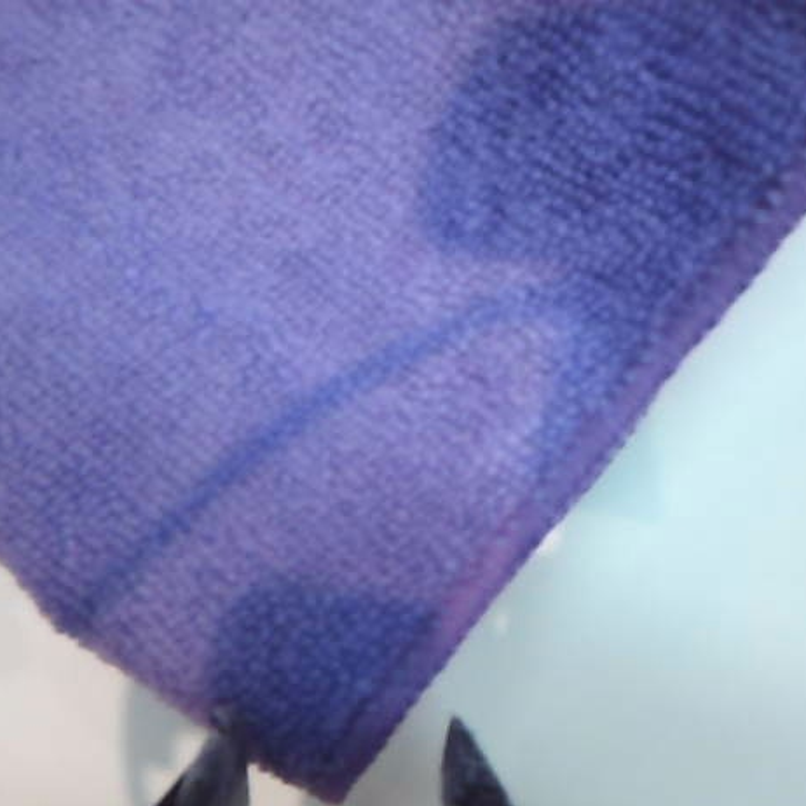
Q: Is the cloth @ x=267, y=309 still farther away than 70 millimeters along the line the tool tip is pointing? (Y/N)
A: N
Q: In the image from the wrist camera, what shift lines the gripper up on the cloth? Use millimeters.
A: left by 14, then up by 35
